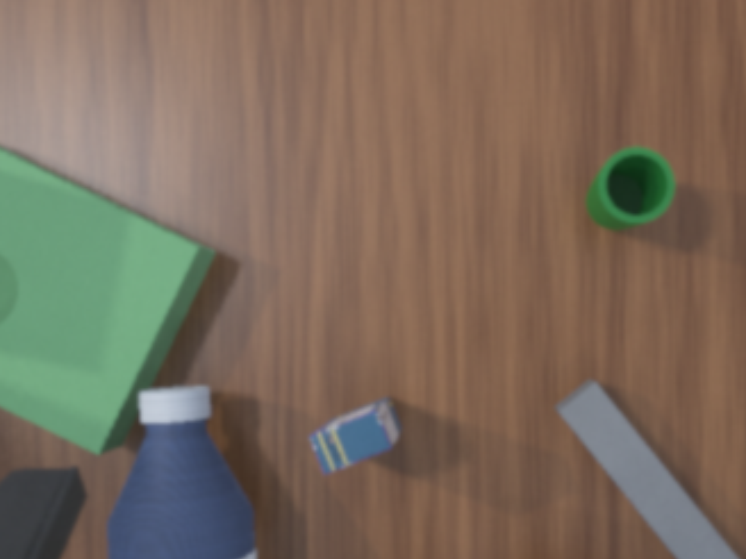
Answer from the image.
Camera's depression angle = 84 degrees
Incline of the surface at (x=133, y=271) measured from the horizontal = 0 degrees
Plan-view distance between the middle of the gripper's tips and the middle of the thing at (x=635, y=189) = 0.11m
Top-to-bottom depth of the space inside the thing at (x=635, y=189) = 0.05m
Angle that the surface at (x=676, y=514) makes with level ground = 0 degrees
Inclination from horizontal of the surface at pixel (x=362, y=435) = 0 degrees
